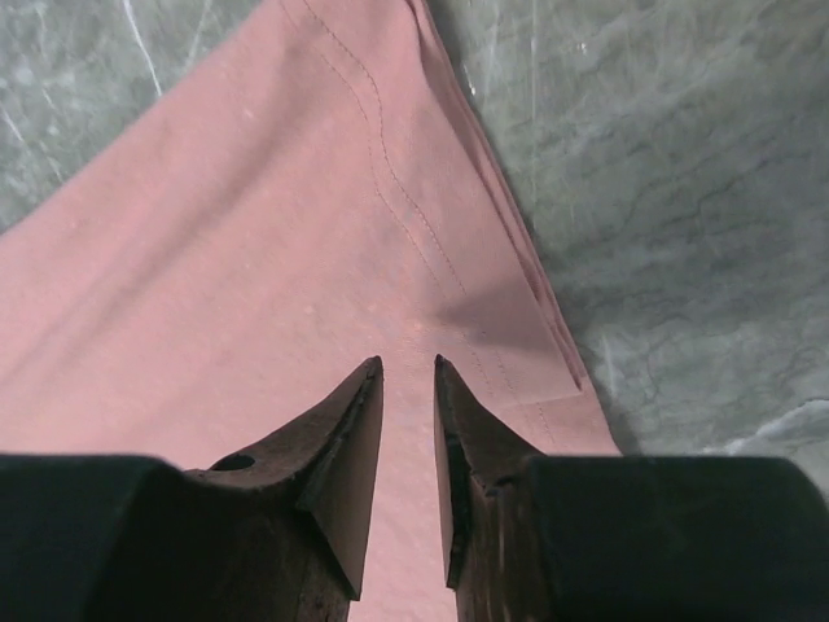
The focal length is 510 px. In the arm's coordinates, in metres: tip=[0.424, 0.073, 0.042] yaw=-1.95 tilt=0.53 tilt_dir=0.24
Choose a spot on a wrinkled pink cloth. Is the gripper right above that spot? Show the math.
Wrinkled pink cloth: pixel (303, 217)
Going straight down, the gripper lands at: (437, 329)
Error right in the image ≈ -0.046 m
Error up in the image ≈ 0.035 m
Image right, in the arm's axes = (cos(yaw), sin(yaw)) = (cos(-1.95), sin(-1.95)) = (-0.370, -0.929)
Image up, in the arm's axes = (-sin(yaw), cos(yaw)) = (0.929, -0.370)
Move = error right × image right + error up × image up = -0.046 × (-0.370, -0.929) + 0.035 × (0.929, -0.370) = (0.050, 0.030) m
Goal = tip + move = (0.424, 0.073) + (0.050, 0.030) = (0.474, 0.103) m
Distance to move = √(0.050² + 0.030²) = 0.058 m
Lined up (within 0.02 m)? 0.058 ≥ 0.02, so no
